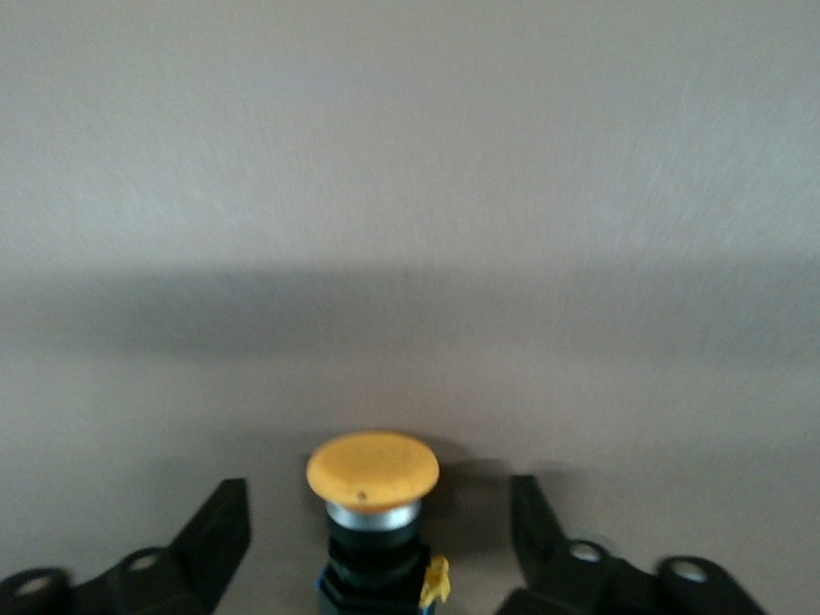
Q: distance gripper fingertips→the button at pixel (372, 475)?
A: approx. 2.4 cm
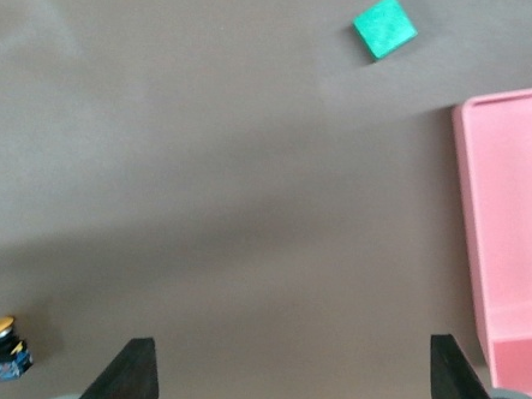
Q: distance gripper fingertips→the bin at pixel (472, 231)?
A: approx. 37.5 cm
